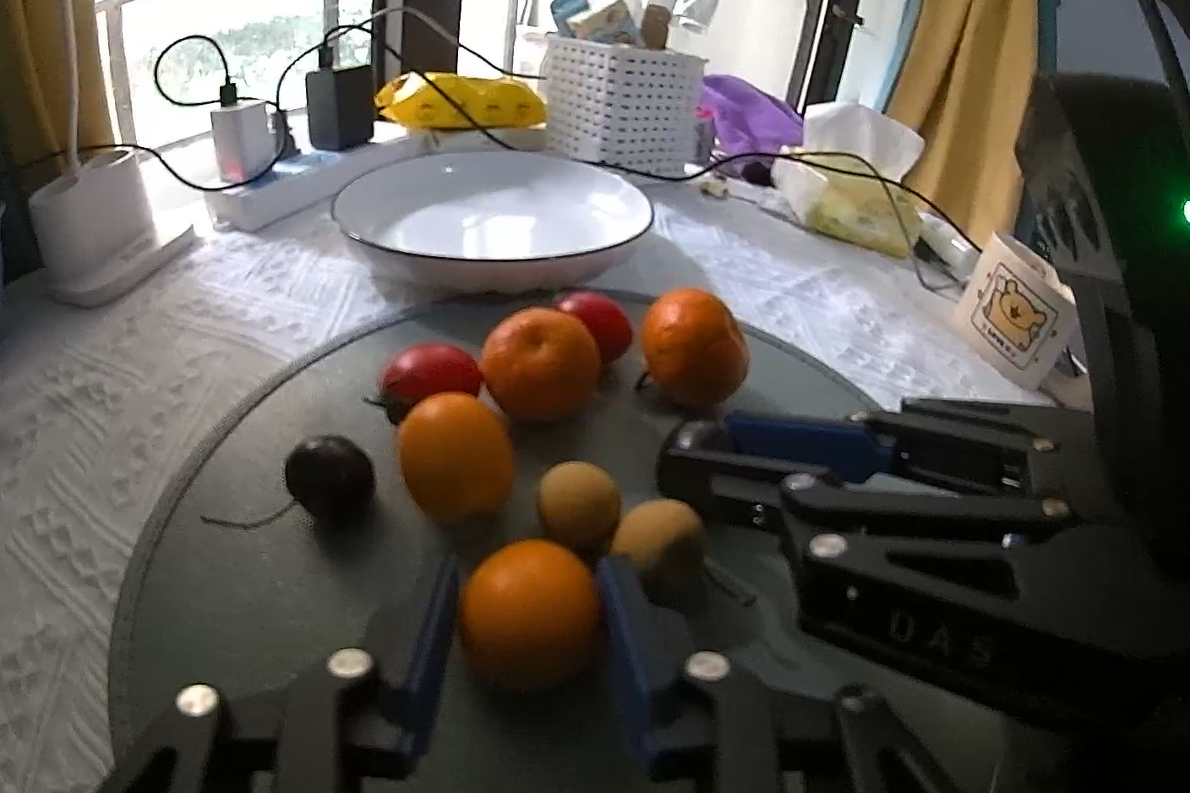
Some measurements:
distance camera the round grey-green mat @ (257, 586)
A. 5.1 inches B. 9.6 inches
A. 5.1 inches

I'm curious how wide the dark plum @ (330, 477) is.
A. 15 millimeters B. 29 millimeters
B. 29 millimeters

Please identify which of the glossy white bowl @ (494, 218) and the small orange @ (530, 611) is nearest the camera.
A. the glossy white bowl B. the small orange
B. the small orange

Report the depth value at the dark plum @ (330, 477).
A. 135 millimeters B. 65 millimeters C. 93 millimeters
A. 135 millimeters

